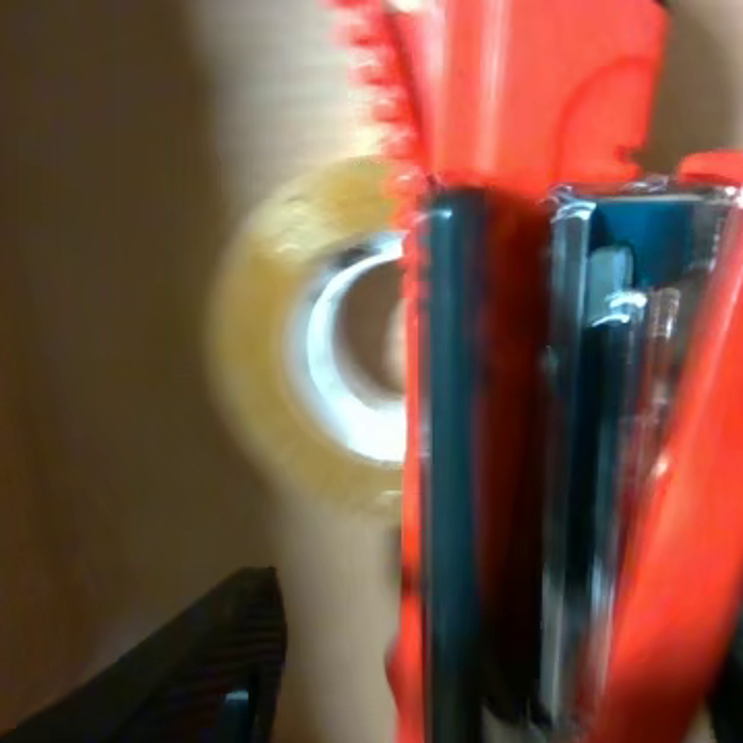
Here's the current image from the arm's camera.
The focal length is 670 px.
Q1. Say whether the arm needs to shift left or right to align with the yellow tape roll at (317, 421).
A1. Aligning the TCP with the yellow tape roll requires a shift to the left.

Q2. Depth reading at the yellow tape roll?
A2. The estimated depth of the yellow tape roll from the camera is 0.115 meters.

